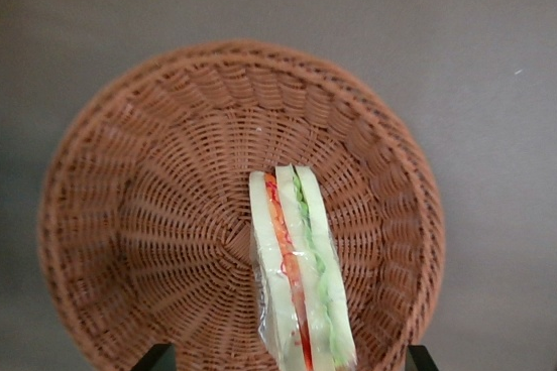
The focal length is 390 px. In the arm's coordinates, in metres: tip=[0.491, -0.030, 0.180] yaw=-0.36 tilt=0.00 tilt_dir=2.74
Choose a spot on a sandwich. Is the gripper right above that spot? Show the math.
Sandwich: pixel (300, 274)
Going straight down, the gripper lands at: (301, 293)
Gap right in the picture ~ -0.001 m
Gap up in the picture ~ 0.009 m
Picture right, in the arm's axes = (cos(yaw), sin(yaw)) = (cos(-0.36), sin(-0.36)) = (0.936, -0.352)
Picture up, in the arm's axes = (-sin(yaw), cos(yaw)) = (0.352, 0.936)
Move = gap right * picture right + gap up * picture up = -0.001 * (0.936, -0.352) + 0.009 * (0.352, 0.936) = (0.002, 0.009) m
New position = tip + move = (0.491, -0.030) + (0.002, 0.009) = (0.493, -0.021) m
Length of the move = sqrt(0.002**2 + 0.009**2) = 0.009 m
Lined up (within 0.02 m)? 0.009 < 0.02, so yes
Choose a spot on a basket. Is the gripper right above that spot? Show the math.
Basket: pixel (129, 241)
Going straight down, the gripper lands at: (301, 293)
Gap right in the picture ~ -0.147 m
Gap up in the picture ~ 0.013 m
Picture right, in the arm's axes = (cos(yaw), sin(yaw)) = (cos(-0.36), sin(-0.36)) = (0.936, -0.352)
Picture up, in the arm's axes = (-sin(yaw), cos(yaw)) = (0.352, 0.936)
Move = gap right * picture right + gap up * picture up = -0.147 * (0.936, -0.352) + 0.013 * (0.352, 0.936) = (-0.133, 0.064) m
New position = tip + move = (0.491, -0.030) + (-0.133, 0.064) = (0.358, 0.034) m
Length of the move = sqrt((-0.133)**2 + 0.064**2) = 0.148 m
Lined up (within 0.02 m)? 0.148 >= 0.02, so no
